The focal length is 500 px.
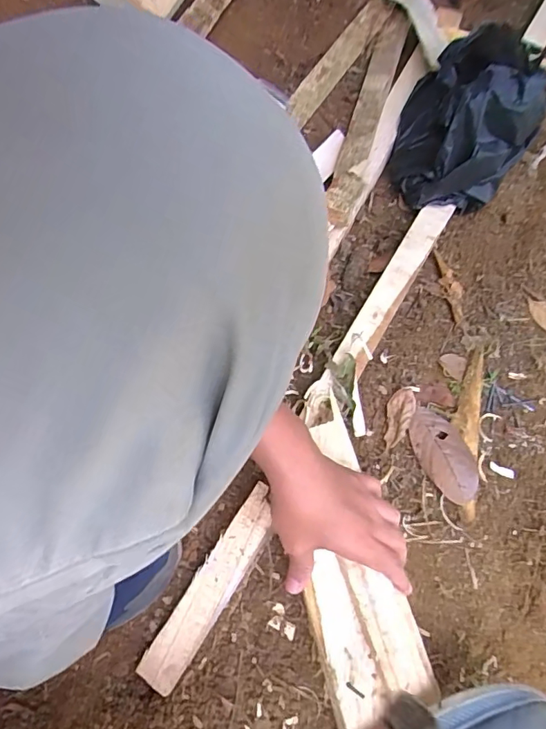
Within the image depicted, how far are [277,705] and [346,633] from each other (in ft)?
0.29

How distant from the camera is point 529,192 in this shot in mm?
700

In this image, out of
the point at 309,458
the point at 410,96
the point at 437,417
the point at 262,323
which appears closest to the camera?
the point at 262,323

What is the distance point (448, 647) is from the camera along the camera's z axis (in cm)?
49.9

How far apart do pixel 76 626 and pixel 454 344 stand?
0.49 m

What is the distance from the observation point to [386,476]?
553 millimetres

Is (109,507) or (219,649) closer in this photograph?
(109,507)

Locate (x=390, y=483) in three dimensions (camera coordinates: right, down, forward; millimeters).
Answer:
(128, 130, 552)

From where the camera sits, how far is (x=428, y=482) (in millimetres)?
553

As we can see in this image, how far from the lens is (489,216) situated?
0.69 metres

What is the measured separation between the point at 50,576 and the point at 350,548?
33.0 cm

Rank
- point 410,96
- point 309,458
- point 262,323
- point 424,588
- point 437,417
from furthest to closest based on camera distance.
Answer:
1. point 410,96
2. point 437,417
3. point 424,588
4. point 309,458
5. point 262,323

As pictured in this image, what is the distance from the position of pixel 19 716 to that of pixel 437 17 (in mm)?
983

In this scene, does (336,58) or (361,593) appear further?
(336,58)

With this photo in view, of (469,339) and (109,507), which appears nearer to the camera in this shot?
(109,507)

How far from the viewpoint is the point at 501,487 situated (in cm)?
56.5

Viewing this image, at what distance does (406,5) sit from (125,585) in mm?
846

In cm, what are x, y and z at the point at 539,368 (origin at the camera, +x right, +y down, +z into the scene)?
(32.4, 0.4, 60.8)

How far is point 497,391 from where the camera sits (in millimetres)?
595

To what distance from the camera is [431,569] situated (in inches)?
20.47

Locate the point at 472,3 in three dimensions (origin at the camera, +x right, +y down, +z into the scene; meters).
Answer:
(0.331, -0.599, 0.810)

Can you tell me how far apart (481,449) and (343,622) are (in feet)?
0.81

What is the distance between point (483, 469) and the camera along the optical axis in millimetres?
568
